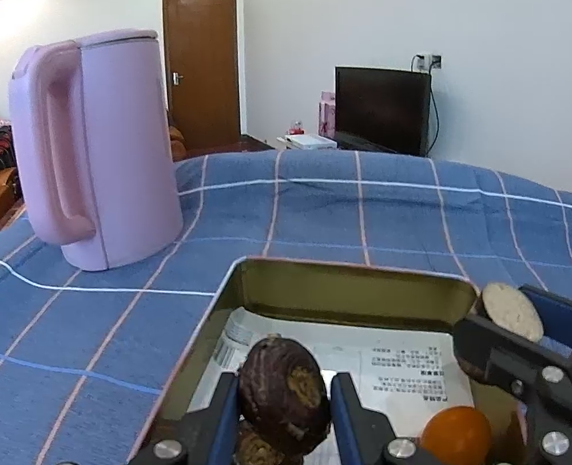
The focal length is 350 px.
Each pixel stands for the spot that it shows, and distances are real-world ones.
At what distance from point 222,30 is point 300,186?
13.742ft

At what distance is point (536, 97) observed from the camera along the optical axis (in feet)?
3.327

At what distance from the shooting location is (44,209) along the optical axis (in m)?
0.208

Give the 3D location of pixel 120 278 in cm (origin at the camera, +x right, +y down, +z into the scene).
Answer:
(-14.4, 3.5, 27.8)

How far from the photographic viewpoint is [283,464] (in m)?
0.115

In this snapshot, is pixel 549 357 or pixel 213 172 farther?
pixel 213 172

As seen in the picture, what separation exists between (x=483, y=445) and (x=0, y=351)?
30.9cm

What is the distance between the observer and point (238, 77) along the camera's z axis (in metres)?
4.029

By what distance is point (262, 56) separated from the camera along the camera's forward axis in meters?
3.448

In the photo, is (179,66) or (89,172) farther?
(179,66)

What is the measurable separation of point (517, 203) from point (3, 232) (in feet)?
1.972

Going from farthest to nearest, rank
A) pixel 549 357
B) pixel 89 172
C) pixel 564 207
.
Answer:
pixel 564 207
pixel 89 172
pixel 549 357

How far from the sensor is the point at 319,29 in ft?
7.668

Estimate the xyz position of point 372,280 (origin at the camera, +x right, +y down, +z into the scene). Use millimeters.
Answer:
(52, 28, 206)

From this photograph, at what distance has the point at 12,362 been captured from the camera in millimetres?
179

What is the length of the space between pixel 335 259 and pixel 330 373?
13.0 centimetres

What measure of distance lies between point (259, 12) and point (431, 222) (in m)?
3.771

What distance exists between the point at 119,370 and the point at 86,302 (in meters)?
0.095

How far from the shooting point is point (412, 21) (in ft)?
4.960

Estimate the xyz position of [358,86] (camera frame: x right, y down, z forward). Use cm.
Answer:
(40.0, -83.0, 182.2)

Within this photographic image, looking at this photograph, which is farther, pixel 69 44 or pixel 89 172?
pixel 89 172

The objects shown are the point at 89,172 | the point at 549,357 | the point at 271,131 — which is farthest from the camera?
the point at 271,131

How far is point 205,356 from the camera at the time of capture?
0.169 metres
